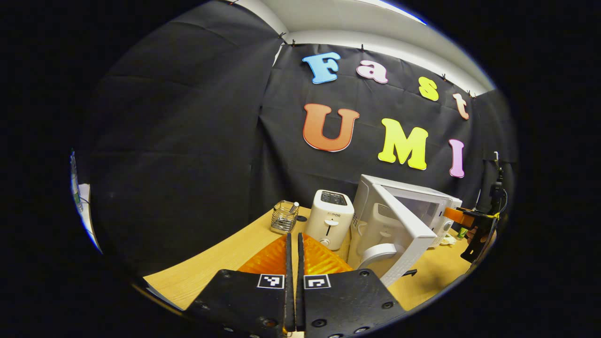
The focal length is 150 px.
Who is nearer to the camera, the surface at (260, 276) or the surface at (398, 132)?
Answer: Of the surface at (260, 276) and the surface at (398, 132), nearest the camera position is the surface at (260, 276).
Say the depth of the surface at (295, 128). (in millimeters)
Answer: Looking through the camera, the surface at (295, 128) is about 831 mm away.
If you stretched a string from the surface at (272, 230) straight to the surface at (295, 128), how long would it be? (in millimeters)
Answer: The real-world distance between the surface at (272, 230) and the surface at (295, 128) is approximately 628 mm.
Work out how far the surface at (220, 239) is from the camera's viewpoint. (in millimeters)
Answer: The depth of the surface at (220, 239) is 728 mm.
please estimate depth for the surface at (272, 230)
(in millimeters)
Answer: The surface at (272, 230) sits 467 mm from the camera.
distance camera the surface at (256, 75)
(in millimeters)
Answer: The surface at (256, 75) has a depth from the camera of 702 mm.
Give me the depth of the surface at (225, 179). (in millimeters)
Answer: Measured from the camera, the surface at (225, 179) is 718 mm away.
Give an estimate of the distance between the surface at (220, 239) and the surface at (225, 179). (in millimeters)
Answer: As the crow flies, the surface at (220, 239) to the surface at (225, 179) is 425 mm.
